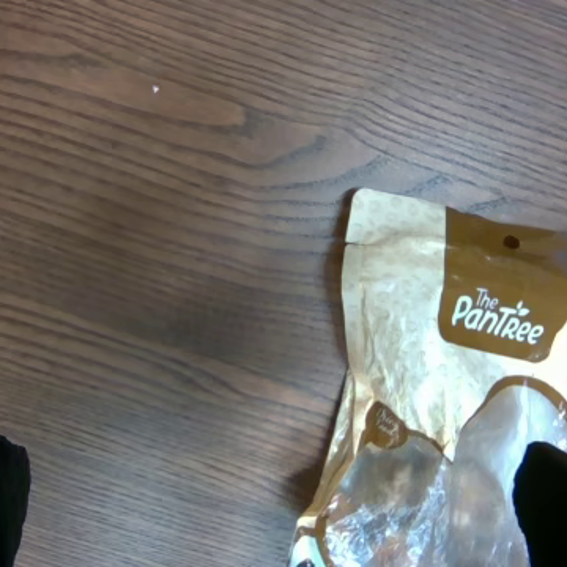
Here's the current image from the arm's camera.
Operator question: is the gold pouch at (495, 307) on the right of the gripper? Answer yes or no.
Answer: yes
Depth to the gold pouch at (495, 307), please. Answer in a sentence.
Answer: The gold pouch at (495, 307) sits about 228 mm away.
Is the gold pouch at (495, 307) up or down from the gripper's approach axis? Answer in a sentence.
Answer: In the tool frame, pointing straight at the gold pouch at (495, 307) requires the gripper to move down.
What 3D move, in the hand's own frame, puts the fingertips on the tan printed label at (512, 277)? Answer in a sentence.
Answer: Using the gripper's own axes, the move from the fingertips to the tan printed label at (512, 277) is 111 mm to the right, 25 mm down and 136 mm forward.
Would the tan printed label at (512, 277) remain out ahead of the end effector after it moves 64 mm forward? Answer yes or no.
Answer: yes
